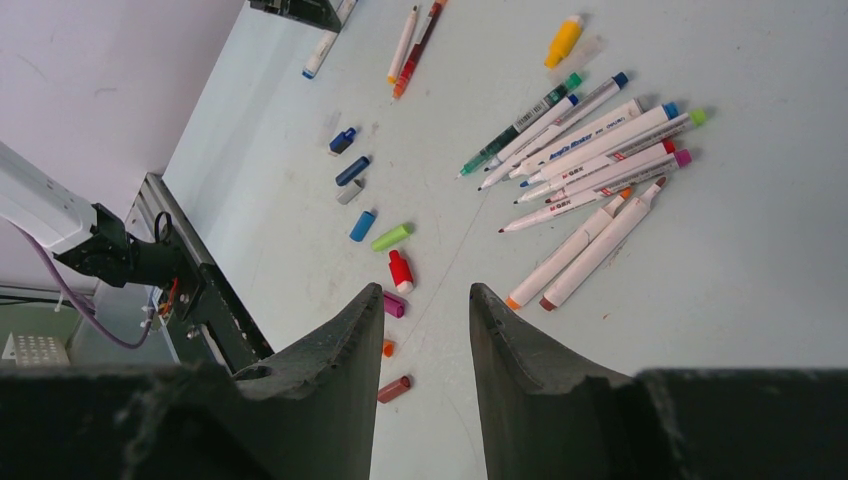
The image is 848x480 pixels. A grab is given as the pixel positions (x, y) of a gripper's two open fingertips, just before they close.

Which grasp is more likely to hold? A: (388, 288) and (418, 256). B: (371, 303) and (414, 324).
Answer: A

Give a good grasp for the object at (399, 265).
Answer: [[389, 280], [418, 261]]

